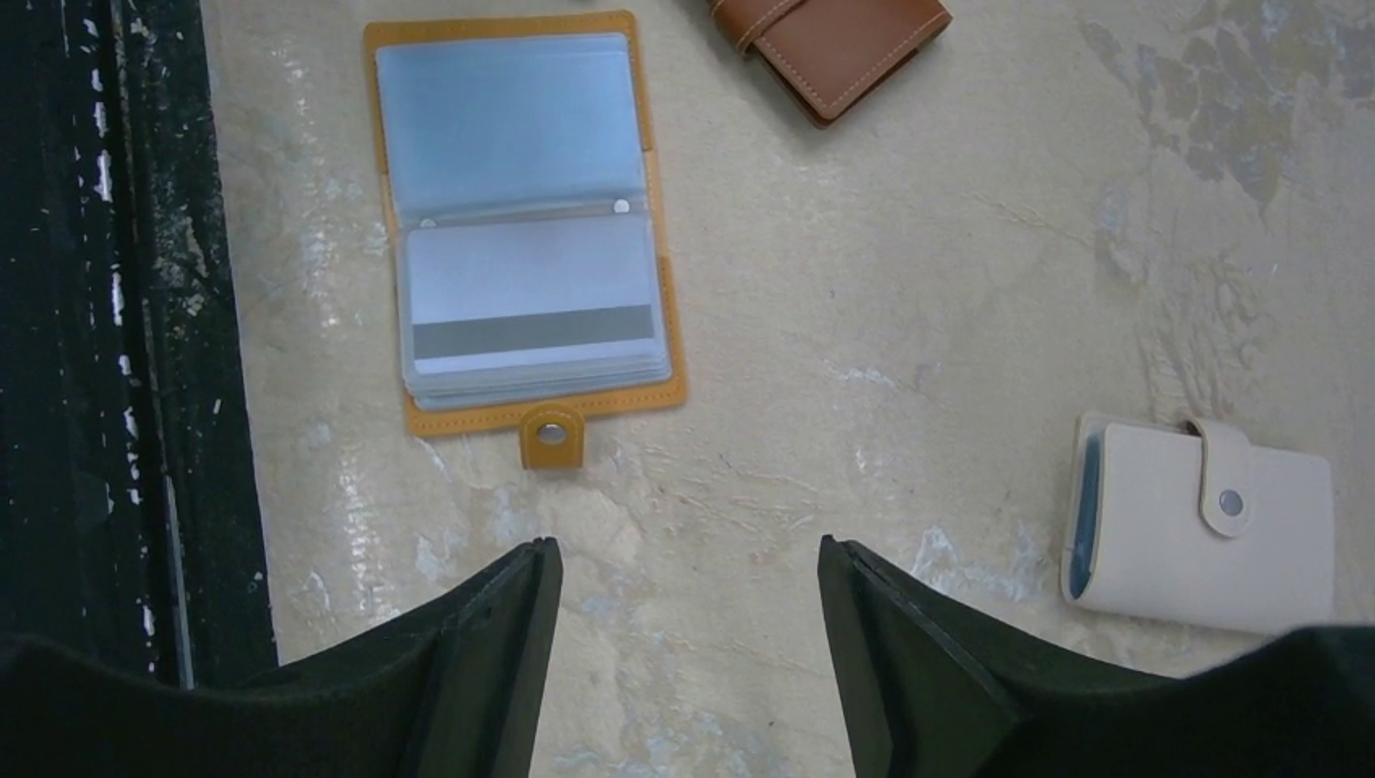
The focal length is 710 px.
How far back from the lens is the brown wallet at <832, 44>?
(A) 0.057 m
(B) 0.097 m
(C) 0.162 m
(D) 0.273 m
(D)

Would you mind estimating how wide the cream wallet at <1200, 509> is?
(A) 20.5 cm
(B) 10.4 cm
(B)

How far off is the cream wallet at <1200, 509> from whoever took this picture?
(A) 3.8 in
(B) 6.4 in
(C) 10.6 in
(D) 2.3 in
(C)

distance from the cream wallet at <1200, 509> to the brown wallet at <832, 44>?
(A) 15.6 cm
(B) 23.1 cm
(B)

